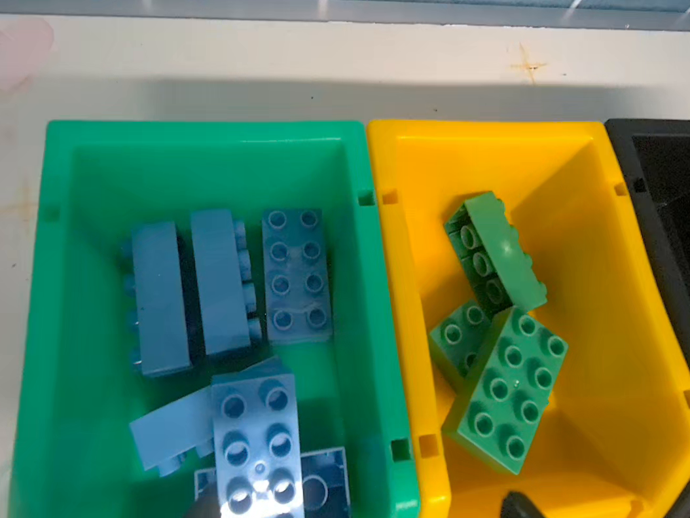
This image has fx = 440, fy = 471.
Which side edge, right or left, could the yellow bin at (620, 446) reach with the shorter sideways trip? right
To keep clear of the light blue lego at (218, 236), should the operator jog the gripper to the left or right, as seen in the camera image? right
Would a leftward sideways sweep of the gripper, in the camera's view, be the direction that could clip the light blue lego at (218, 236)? yes
